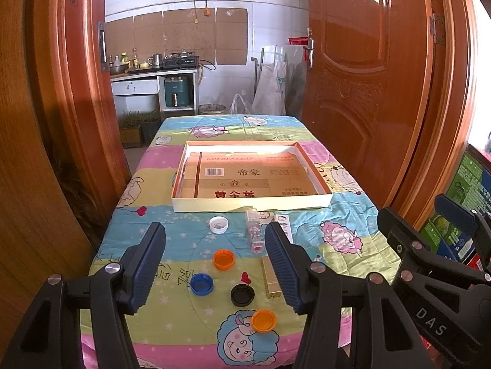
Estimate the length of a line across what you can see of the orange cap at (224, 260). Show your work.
True size ≈ 3.2 cm
Endpoints: (212, 260), (235, 260)
Apparent size = 235 - 212 = 23 px
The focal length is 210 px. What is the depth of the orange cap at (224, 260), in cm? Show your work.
Depth = focal length * true size / apparent size = 210 * 3.2 / 23 = 29.2 cm
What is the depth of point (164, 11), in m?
1.732
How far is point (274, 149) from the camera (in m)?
0.550
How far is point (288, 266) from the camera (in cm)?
7.9
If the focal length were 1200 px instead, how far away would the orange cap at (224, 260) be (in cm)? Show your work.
Depth = focal length * true size / apparent size = 1200 * 3.2 / 23 = 167.0 cm
